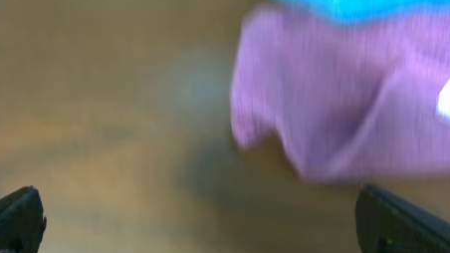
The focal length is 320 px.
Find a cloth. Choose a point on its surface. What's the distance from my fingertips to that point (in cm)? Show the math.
Where the fingertips would meet: at (193, 210), depth ≈ 9.5 cm
Cloth: at (339, 85), depth ≈ 24.1 cm
Ahead = object depth - fingertip depth = 24.1 - 9.5 = 14.6 cm
Right of the fingertips ≈ 10.9 cm
Down from the fingertips ≈ -4.0 cm
Straight-line distance = √(ahead² + right² + down²) = √(14.6² + 10.9² + (-4.0)²) = 18.7 cm
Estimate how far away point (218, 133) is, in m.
0.23
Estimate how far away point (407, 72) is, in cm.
23.6
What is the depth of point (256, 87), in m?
0.22
